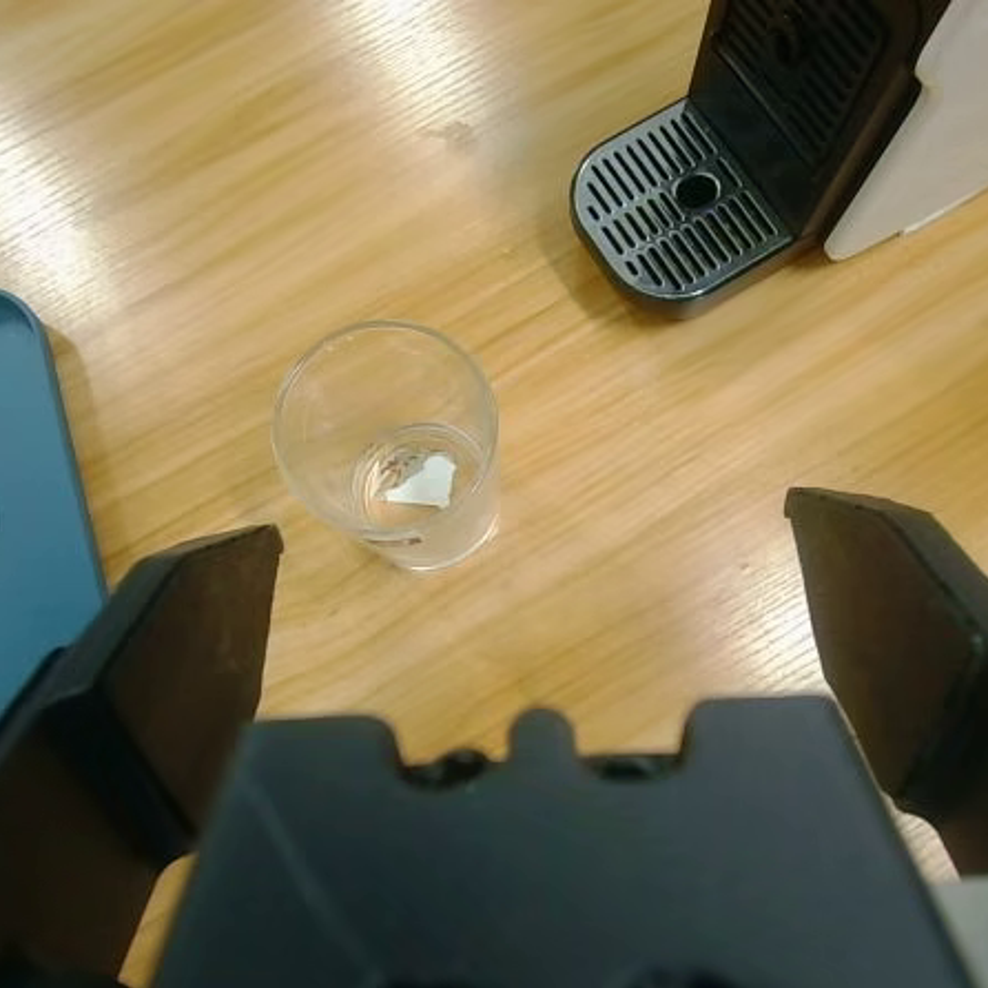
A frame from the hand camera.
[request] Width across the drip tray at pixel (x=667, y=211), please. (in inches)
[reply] Around 2.9 inches, I'd say.
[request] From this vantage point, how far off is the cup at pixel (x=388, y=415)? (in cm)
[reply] 29.5 centimeters.
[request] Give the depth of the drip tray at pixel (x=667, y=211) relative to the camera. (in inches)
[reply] Somewhere near 11.2 inches.
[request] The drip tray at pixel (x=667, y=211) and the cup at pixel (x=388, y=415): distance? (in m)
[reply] Looks like 0.150 meters.
